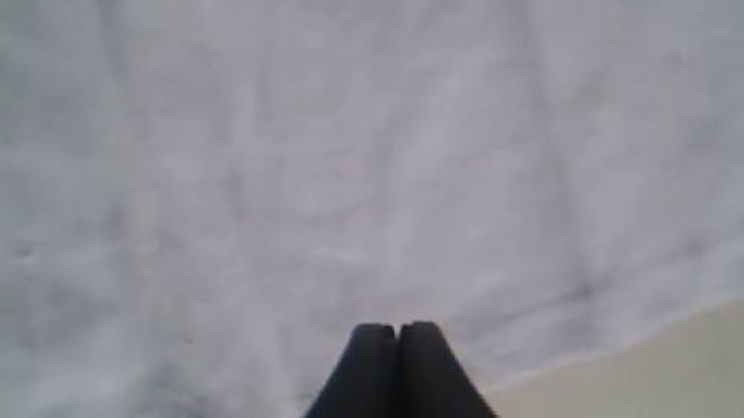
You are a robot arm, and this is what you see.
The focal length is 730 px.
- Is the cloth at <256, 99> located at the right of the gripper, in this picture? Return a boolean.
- false
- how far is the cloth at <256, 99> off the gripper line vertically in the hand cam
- 20 millimetres up
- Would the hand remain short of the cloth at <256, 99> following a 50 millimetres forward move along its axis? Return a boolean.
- true
